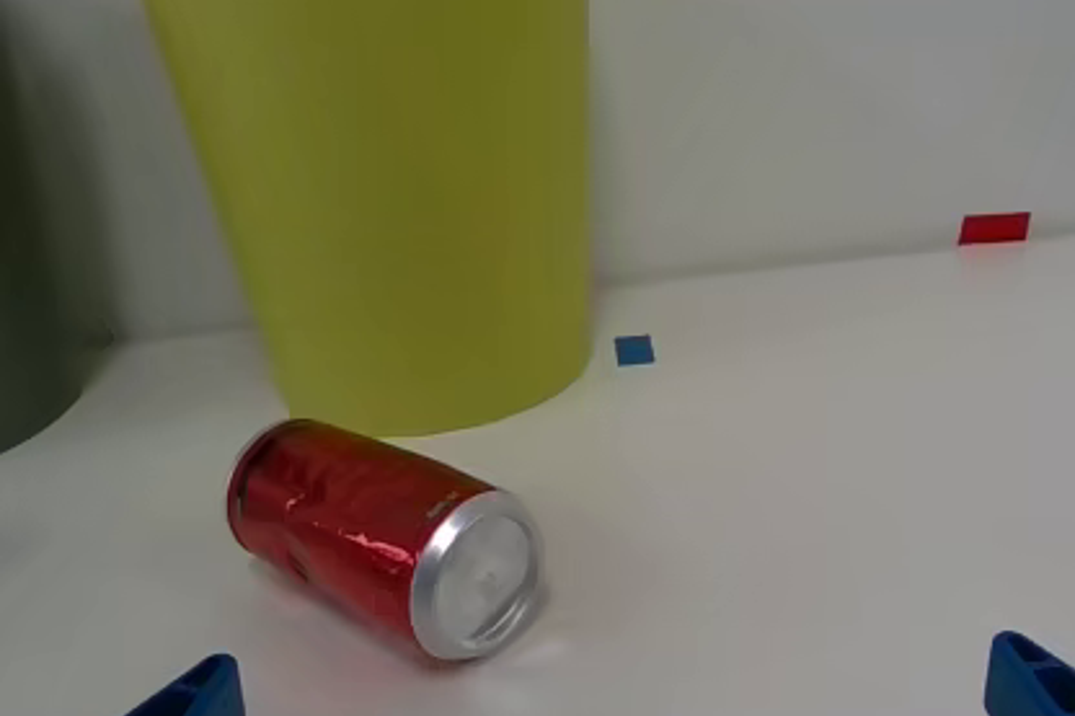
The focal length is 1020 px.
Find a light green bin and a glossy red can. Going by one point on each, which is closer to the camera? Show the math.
Light green bin: pixel (386, 133), depth: about 38.9 cm
Glossy red can: pixel (388, 538), depth: about 29.2 cm
Compare the depths: 29.2 < 38.9
Closer to the camera: glossy red can
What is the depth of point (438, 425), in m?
0.453
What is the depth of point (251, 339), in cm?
58.5
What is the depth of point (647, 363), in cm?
50.6
